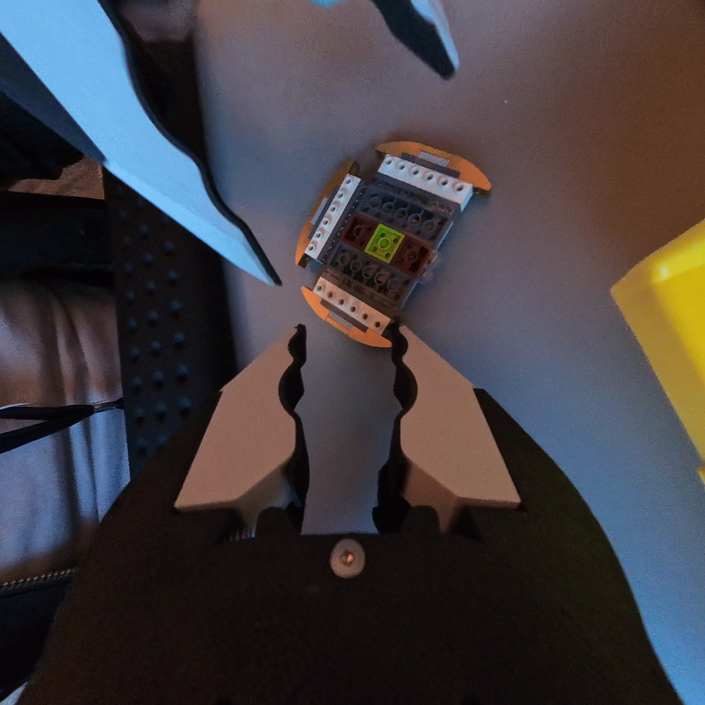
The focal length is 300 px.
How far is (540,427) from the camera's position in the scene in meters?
0.130

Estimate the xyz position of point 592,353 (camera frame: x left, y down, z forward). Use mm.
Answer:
(-101, 0, 124)

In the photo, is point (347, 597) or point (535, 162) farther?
point (535, 162)

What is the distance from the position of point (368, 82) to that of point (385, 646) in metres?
0.234

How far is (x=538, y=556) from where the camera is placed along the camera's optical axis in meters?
0.054

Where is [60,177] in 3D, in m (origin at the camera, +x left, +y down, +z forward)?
(0.262, -0.157, 0.265)

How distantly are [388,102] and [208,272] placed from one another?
0.149 m

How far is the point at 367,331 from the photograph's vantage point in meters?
0.154

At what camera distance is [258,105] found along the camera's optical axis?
20.1cm

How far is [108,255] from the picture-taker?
272 mm

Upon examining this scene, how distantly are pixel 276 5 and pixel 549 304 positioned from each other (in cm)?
26.1

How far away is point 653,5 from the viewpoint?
0.120 meters

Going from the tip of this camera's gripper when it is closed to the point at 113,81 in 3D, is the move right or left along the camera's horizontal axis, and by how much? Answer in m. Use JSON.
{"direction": "left", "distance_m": 0.066}

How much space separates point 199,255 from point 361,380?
138mm

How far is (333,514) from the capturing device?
16.8cm

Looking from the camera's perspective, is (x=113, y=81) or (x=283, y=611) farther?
(x=113, y=81)

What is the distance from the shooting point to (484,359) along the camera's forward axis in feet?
0.461

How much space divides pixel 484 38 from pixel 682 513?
22.6cm

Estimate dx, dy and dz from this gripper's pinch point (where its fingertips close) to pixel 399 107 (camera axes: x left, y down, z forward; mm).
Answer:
(-27, -121, 9)

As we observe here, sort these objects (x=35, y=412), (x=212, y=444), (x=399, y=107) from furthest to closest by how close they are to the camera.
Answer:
1. (x=35, y=412)
2. (x=399, y=107)
3. (x=212, y=444)

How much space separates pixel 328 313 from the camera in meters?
0.163

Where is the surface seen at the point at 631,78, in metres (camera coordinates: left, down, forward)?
(-0.115, -0.113, 0.122)

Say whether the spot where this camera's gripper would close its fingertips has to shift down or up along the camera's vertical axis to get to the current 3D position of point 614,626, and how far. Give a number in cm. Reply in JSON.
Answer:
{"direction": "down", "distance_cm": 5.6}

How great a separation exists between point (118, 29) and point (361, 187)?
0.105 m

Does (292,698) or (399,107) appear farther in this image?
(399,107)

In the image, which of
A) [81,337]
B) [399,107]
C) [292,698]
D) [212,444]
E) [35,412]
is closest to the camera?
[292,698]

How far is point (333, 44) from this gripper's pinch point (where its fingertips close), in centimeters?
17.6
